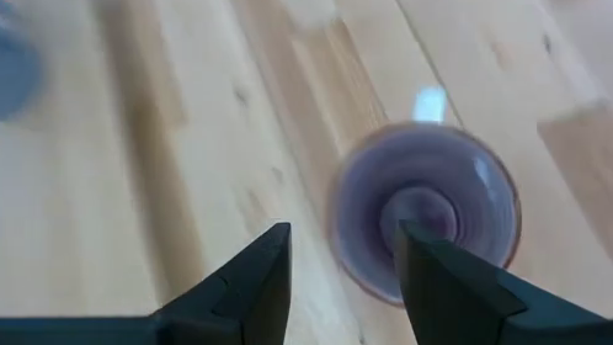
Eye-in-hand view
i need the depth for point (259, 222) Point (259, 222) sits about 12.1in away.
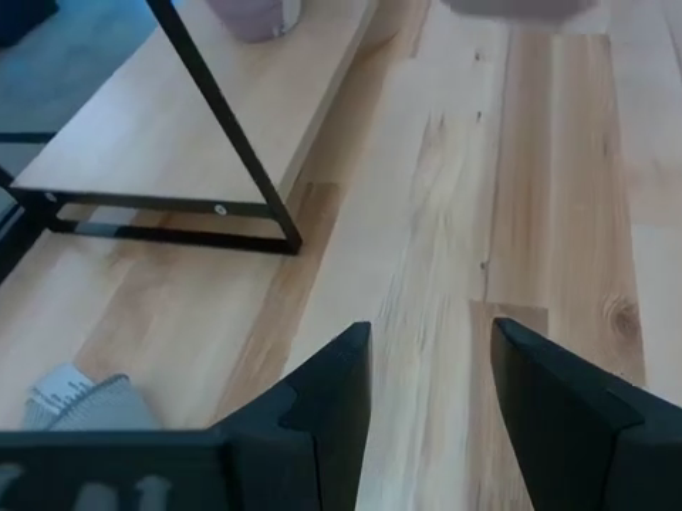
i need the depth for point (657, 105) Point (657, 105) sits about 11.5in away.
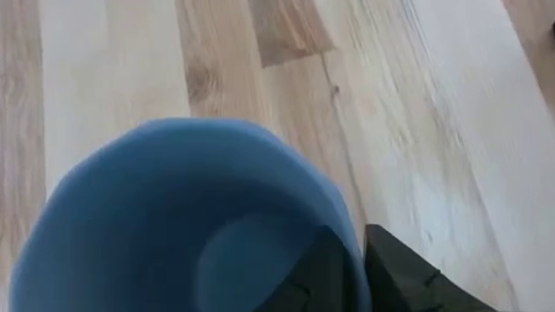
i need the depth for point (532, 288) Point (532, 288) sits about 6.3in away.
